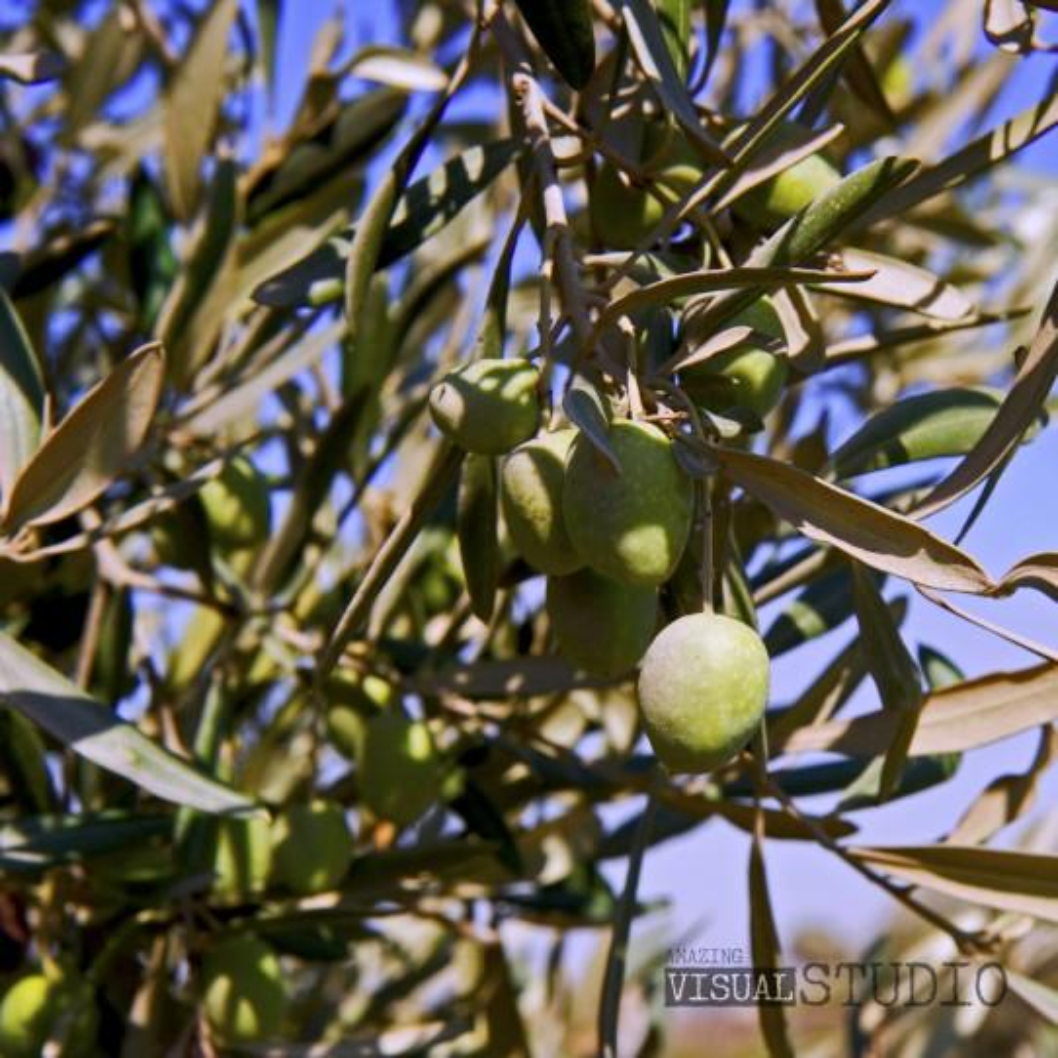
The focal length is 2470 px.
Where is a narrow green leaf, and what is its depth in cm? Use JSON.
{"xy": [854, 524], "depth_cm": 35.9}
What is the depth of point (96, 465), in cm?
44.4
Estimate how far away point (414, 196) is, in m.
0.448
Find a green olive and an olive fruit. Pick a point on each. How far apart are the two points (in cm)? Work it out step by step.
Green olive: pixel (627, 504), depth ≈ 34.3 cm
Olive fruit: pixel (703, 691), depth ≈ 35.1 cm
Difference in the image plane ≈ 2.9 cm
Depth difference = 35.1 - 34.3 = 0.8 cm
Total distance = √(difference in the image plane² + depth difference²) = √(2.9² + 0.8²) = 3.0 cm
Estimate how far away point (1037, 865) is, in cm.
43.4
